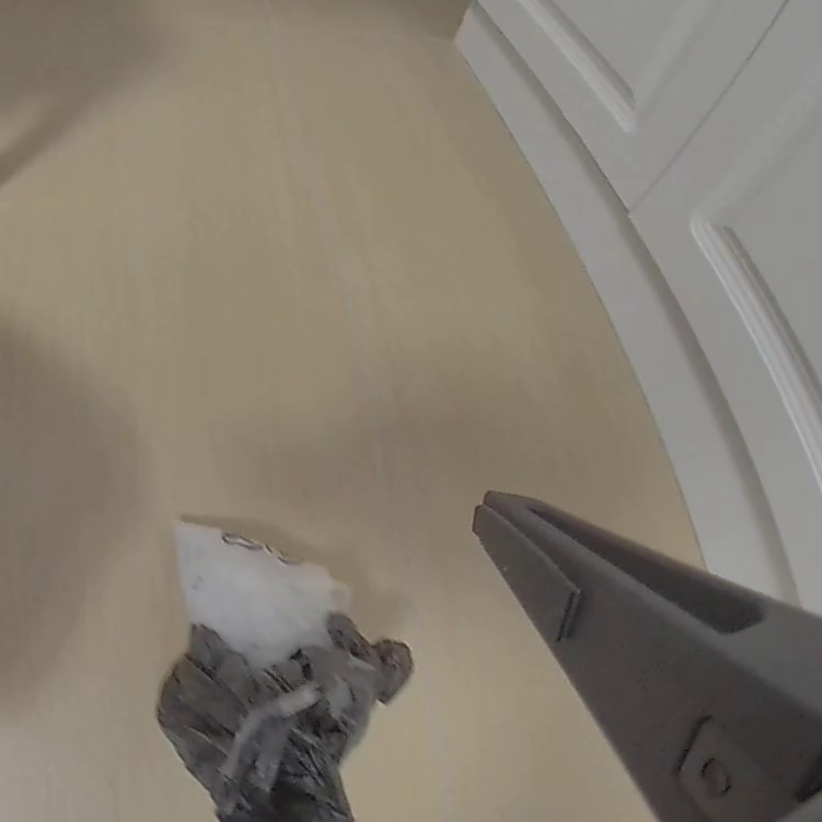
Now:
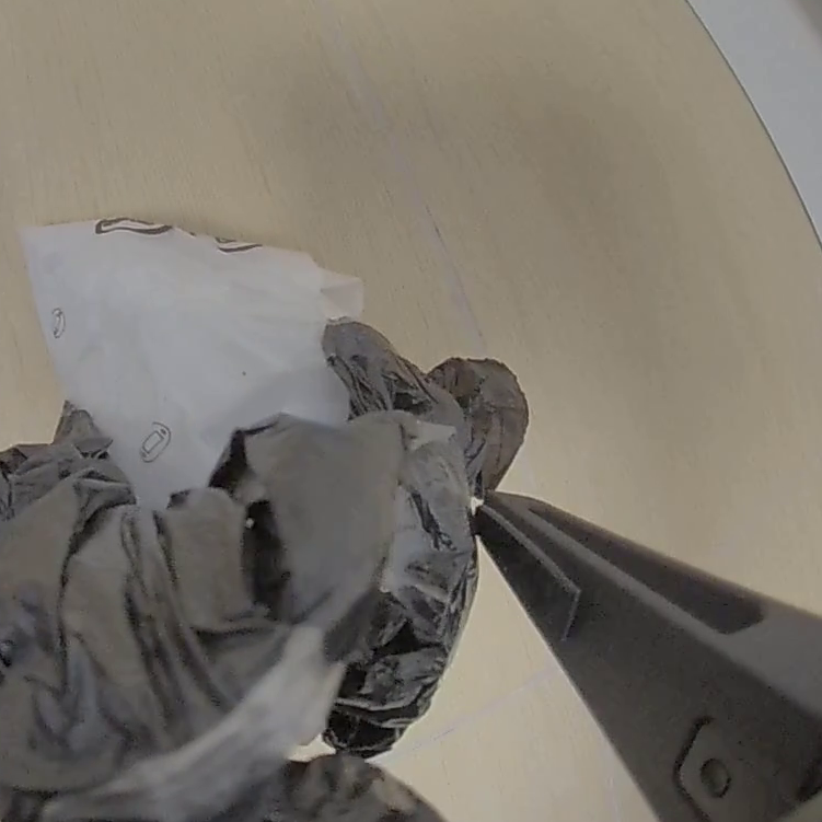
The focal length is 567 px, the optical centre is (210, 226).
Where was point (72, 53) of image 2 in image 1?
[212, 406]
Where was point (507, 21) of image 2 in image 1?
[491, 415]
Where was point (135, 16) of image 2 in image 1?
[253, 388]
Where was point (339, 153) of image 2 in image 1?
[359, 502]
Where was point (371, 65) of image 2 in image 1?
[392, 444]
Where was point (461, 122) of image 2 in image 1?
[441, 488]
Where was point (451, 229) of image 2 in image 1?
[418, 558]
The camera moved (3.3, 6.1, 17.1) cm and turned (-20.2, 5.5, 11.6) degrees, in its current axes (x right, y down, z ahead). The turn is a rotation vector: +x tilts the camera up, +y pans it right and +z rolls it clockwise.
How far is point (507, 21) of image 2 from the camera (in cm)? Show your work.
Match in image 1: (491, 415)
Lens distortion: too large to triangulate
Depth ≈ 26.1 cm
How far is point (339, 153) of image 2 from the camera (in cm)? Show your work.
Match in image 1: (359, 502)
Lens distortion: too large to triangulate
Depth ≈ 22.5 cm
